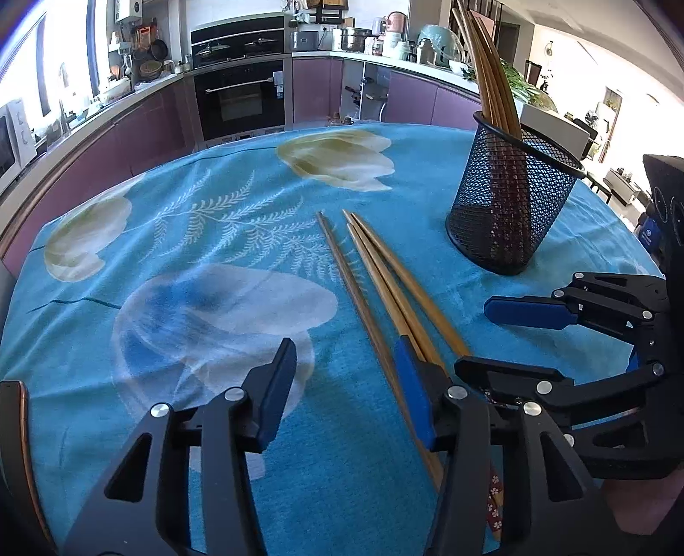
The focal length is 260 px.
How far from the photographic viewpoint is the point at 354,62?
4.577ft

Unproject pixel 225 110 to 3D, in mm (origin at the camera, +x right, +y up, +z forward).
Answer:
(-1012, 1401, 1735)

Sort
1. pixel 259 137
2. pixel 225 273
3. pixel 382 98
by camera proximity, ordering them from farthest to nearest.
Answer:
pixel 382 98, pixel 259 137, pixel 225 273

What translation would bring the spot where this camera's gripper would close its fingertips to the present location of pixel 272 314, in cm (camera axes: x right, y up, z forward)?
(-4.0, 1.4, 1.2)

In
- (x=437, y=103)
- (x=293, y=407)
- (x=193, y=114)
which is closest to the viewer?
(x=293, y=407)

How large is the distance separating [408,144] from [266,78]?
2.121m

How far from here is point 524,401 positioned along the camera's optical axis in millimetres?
81

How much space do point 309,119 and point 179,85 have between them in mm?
1235

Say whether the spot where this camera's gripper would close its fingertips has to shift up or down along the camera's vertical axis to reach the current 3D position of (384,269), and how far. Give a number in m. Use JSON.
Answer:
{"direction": "up", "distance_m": 0.039}

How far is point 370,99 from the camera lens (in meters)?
1.433

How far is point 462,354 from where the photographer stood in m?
0.129

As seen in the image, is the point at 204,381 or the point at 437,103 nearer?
the point at 204,381

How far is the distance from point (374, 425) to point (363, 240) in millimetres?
120

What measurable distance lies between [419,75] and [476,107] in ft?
1.277

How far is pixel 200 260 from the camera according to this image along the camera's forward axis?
16.3 centimetres

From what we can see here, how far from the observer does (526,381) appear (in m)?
0.088

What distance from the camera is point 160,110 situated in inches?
41.00

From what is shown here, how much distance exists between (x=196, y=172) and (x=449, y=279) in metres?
0.248

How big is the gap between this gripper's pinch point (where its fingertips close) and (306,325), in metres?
0.024

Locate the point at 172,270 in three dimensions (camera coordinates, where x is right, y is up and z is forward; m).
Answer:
(-0.120, 0.004, 0.155)

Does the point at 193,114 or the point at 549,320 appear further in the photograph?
the point at 193,114

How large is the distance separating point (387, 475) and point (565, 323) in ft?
0.409

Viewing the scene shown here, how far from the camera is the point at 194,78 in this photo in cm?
138.6

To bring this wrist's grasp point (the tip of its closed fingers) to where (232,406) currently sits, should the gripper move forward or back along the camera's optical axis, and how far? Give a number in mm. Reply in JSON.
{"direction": "back", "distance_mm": 62}

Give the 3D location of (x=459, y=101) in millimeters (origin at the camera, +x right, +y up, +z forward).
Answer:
(414, 631, 728)

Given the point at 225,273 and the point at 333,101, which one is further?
the point at 333,101

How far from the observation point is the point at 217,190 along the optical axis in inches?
8.19
